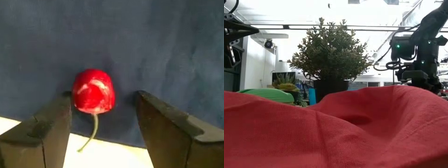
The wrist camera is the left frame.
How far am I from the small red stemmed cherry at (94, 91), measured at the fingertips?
1.4 centimeters
